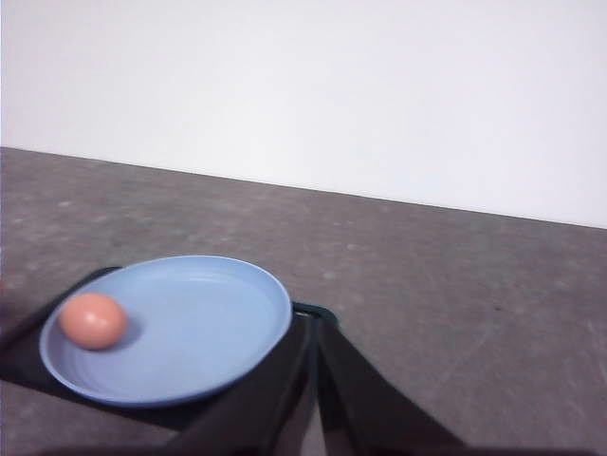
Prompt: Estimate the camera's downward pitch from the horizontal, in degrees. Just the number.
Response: 25

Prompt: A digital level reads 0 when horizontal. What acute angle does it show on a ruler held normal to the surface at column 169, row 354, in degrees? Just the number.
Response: 88

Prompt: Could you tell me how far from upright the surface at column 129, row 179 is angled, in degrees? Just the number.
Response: 90

